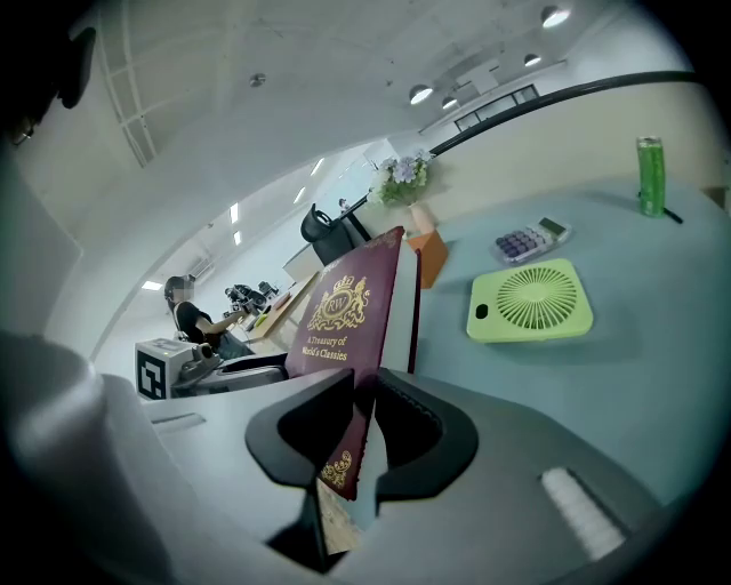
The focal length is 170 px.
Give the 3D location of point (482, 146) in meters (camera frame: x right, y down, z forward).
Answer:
(0.344, -0.411, 0.379)

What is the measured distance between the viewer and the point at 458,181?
1.636ft

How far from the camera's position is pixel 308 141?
2.323 m

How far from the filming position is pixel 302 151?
7.572 ft

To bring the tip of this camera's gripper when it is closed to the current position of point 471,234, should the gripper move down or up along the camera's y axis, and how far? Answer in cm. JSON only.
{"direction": "up", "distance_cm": 19.3}

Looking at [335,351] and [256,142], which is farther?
[256,142]

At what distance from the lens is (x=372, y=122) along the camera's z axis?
309.7 cm

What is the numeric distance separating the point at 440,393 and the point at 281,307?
57.95 inches

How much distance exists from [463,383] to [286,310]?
127.9 cm

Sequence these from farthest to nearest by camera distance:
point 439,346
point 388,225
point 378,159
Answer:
point 378,159 → point 388,225 → point 439,346

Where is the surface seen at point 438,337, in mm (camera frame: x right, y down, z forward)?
(120, 94, 277)

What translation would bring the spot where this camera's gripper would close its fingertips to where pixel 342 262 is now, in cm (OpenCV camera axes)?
(-2.2, -7.6, 8.3)

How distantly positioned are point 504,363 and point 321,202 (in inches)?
254.35

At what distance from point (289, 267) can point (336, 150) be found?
2.431 meters

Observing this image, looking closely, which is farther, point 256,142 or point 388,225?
point 256,142

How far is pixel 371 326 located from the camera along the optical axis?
0.401 feet

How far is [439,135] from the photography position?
4583 mm

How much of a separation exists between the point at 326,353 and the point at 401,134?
19.937 feet

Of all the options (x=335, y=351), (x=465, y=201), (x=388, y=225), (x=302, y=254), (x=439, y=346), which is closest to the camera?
(x=335, y=351)

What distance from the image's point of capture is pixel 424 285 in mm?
389

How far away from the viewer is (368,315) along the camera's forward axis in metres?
0.127

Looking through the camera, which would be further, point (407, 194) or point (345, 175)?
point (345, 175)

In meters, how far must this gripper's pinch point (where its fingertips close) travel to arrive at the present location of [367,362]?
0.008

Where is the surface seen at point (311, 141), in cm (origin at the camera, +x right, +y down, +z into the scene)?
(-97.2, -241.3, 234.8)

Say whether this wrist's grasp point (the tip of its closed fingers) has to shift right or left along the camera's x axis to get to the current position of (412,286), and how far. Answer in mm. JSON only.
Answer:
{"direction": "right", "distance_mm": 44}

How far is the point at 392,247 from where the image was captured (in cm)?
14.9

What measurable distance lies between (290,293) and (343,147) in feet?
9.719
